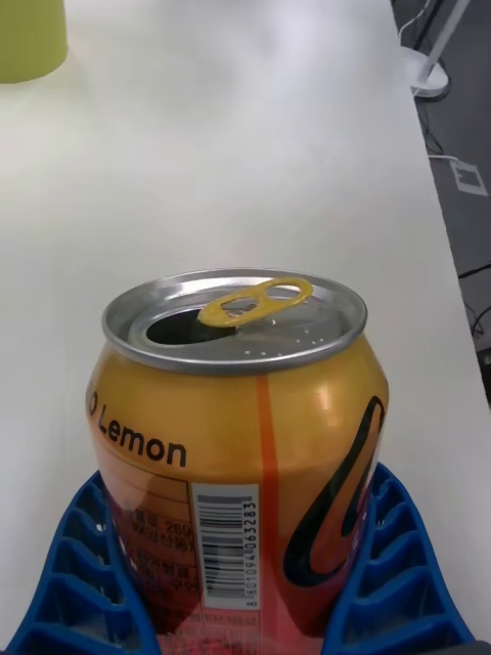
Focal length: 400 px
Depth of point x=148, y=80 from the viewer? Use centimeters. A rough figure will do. Around 45 centimeters.
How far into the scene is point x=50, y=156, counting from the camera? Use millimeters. Around 364 millimeters.
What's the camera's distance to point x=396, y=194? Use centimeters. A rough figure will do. Around 43 centimeters.
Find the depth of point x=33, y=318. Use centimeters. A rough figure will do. Around 28 centimeters.
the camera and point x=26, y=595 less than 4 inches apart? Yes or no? No.
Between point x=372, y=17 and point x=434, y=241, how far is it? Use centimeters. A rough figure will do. Around 51 centimeters.
